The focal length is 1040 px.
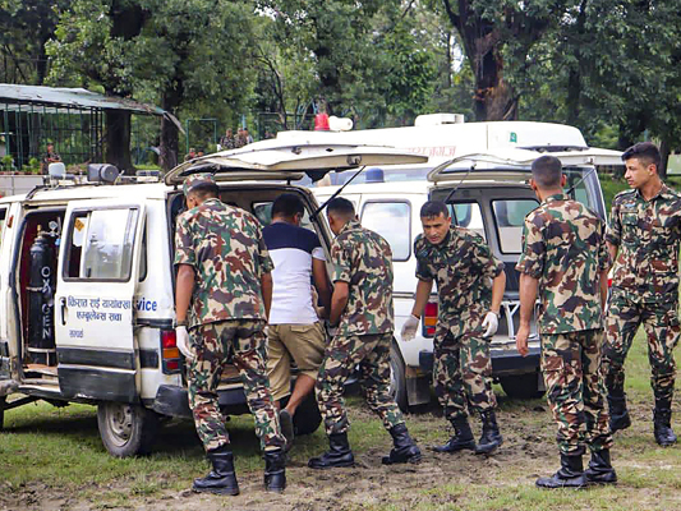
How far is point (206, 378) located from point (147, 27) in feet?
64.9

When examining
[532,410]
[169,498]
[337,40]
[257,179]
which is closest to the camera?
[169,498]

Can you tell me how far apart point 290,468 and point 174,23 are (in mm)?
18000

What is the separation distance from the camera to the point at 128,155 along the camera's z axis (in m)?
25.7

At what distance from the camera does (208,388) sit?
20.6 feet

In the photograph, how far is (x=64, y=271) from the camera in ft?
24.5

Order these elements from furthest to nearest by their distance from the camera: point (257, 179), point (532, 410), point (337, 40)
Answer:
point (337, 40) → point (532, 410) → point (257, 179)

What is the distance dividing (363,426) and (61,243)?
2.82 m

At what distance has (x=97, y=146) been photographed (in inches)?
1036

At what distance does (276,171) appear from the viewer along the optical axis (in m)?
7.19

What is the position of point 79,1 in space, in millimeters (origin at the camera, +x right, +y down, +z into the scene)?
(-5761, -5608, 23036)

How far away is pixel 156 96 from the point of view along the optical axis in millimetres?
23627

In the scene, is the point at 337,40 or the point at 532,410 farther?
the point at 337,40

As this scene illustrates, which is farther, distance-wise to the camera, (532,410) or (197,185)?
(532,410)

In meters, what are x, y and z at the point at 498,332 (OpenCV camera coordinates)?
(1.33, 0.65, 8.65)

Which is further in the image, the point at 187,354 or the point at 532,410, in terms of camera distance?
the point at 532,410

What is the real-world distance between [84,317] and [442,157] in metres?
7.11

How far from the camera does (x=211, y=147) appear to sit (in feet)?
96.7

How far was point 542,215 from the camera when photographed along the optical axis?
20.2ft

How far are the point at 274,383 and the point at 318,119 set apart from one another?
11951 millimetres

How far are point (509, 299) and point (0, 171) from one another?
670 inches

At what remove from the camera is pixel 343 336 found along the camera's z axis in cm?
690

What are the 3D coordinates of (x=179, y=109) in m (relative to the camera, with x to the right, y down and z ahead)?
(-4.12, -3.74, 26.61)
